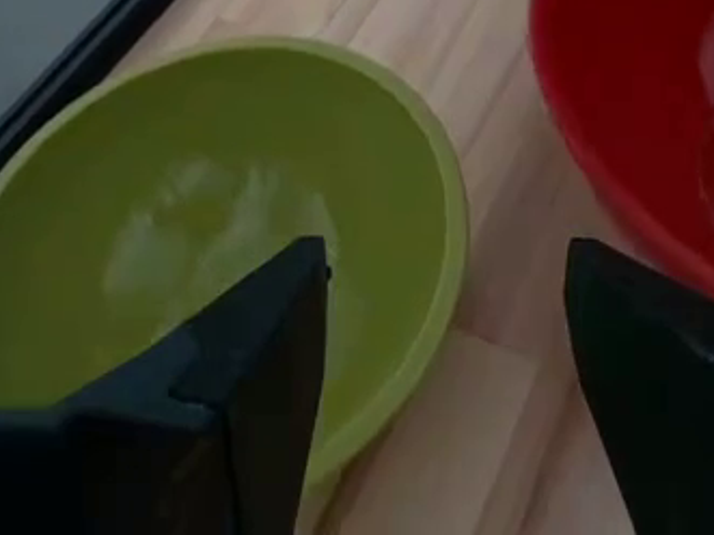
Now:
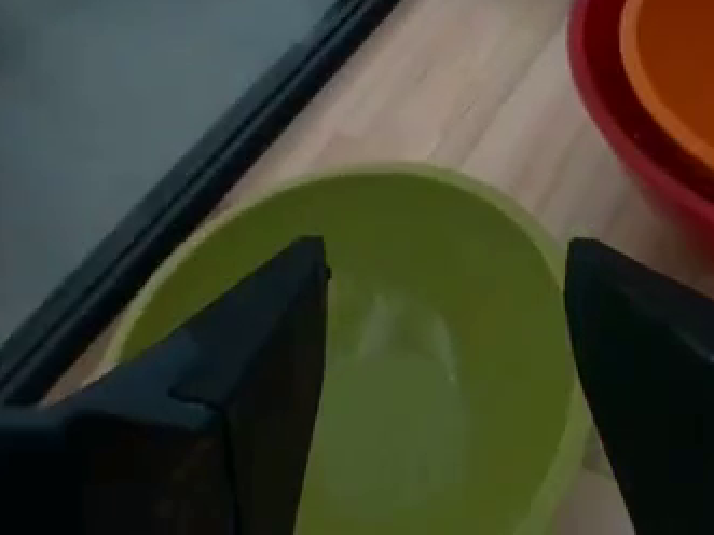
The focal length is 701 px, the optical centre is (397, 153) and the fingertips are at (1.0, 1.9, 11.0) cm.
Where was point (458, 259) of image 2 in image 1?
[339, 133]
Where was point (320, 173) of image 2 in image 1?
[204, 47]
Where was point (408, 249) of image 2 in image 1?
[289, 124]
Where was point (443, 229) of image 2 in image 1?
[324, 102]
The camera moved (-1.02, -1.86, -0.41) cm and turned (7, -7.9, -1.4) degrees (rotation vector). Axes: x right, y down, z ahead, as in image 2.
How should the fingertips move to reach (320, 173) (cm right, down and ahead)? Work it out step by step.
In image 1: (204, 47)
Lens distortion: small
Corrected for the turn = (204, 47) rotated by (-7, 7.9, 1.4) degrees = (308, 132)
Disparity in y = 132 - 173 = -41 px
Pixels from centre = 132 - 153 = -21 px
Depth = (focal length * move down - pixels from centre * move ahead) / disparity = (701 * (-1.86) - (-21) * (-0.41)) / (-41) = (-1303.86 - 8.61) / (-41) = -1312.47 / (-41) = 32.0 cm
Right of the camera = (x - centre x) * depth / focal length = (320 - 397) * 32.0 / 701 = -3.5 cm
Down from the camera = (y - centre y) * depth / focal length = (173 - 153) * 32.0 / 701 = 0.9 cm
Offset = (right, down, depth) - fingertips = (-3.5, 0.9, 32.0) - (1.0, 1.9, 11.0) = (-4.5, -1.0, 21.0) cm
If I closed now, would that point be between the fingertips? no
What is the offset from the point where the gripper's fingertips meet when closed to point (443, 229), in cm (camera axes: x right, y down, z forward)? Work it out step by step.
In image 1: (324, 102)
Lens distortion: small
Corrected for the turn = (324, 102) rotated by (-7, 7.9, 1.4) degrees = (421, 187)
Disparity in y = 187 - 229 = -42 px
Pixels from centre = 187 - 153 = 34 px
Depth = (focal length * move down - pixels from centre * move ahead) / disparity = (701 * (-1.86) - 34 * (-0.41)) / (-42) = (-1303.86 - (-13.94)) / (-42) = -1289.92 / (-42) = 30.7 cm
Right of the camera = (x - centre x) * depth / focal length = (443 - 397) * 30.7 / 701 = 2.0 cm
Down from the camera = (y - centre y) * depth / focal length = (229 - 153) * 30.7 / 701 = 3.3 cm
Offset = (right, down, depth) - fingertips = (2.0, 3.3, 30.7) - (1.0, 1.9, 11.0) = (1.0, 1.4, 19.7) cm
If I closed now, would that point be between the fingertips? no
